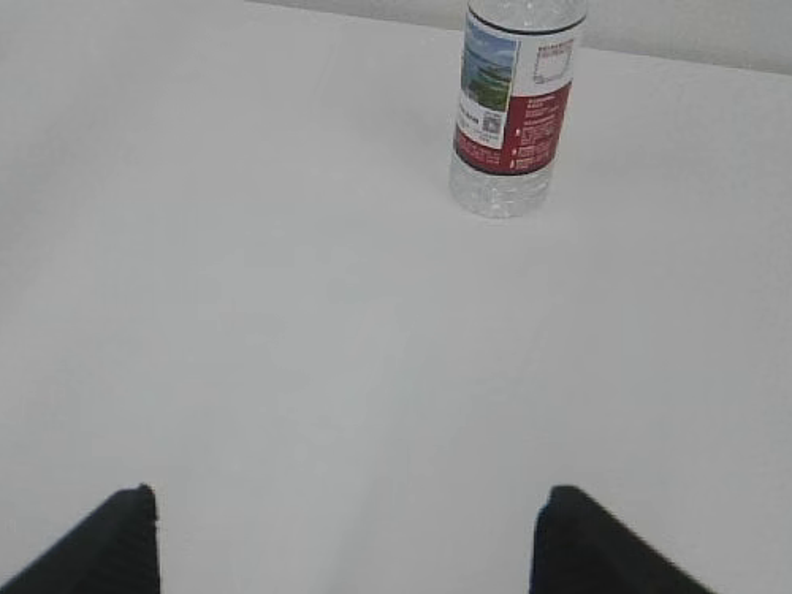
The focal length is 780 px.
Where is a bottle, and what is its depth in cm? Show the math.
Pixel: (523, 43)
Edges: (459, 100), (563, 111)
Size in pixels = sqrt((563 - 459)^2 + (111 - 100)^2) = 105 px
Physical size ≈ 5.9 cm
Distance = focal length * physical size / size in pixels = 780 * 5.9 / 105 = 43.8 cm
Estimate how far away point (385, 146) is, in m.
0.55
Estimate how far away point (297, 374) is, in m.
0.42
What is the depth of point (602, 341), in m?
0.43
